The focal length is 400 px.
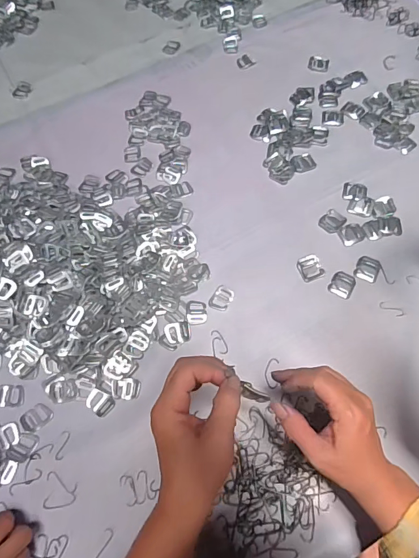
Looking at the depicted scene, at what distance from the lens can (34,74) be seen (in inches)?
28.91

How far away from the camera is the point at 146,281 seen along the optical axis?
0.535 meters

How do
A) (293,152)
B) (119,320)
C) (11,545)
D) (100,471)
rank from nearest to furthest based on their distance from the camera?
(11,545), (100,471), (119,320), (293,152)

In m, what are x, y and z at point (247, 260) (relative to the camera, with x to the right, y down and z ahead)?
(0.054, -0.024, 0.555)

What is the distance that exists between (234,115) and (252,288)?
12.32 inches

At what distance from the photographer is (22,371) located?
50.4cm

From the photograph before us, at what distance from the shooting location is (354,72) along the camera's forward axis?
2.273 feet

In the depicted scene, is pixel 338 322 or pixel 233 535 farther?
pixel 338 322

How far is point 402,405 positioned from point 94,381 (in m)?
0.371

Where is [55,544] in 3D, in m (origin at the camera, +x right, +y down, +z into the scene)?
(-0.163, 0.282, 0.428)

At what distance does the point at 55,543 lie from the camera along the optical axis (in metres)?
0.428

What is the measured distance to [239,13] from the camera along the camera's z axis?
766 mm

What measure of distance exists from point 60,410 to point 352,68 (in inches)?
27.90

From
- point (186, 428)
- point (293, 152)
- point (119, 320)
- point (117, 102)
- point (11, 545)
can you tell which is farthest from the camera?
point (117, 102)

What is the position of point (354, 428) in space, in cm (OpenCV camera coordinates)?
(11.9, 12.4, 32.0)

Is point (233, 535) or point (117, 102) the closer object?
point (233, 535)

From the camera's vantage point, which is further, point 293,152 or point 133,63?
point 133,63

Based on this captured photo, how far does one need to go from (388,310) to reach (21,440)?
18.77 inches

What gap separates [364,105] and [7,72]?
61.8cm

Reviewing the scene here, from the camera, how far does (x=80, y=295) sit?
20.10 inches

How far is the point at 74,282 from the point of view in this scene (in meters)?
0.520

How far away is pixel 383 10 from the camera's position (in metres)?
0.760

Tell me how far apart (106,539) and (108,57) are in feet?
2.446
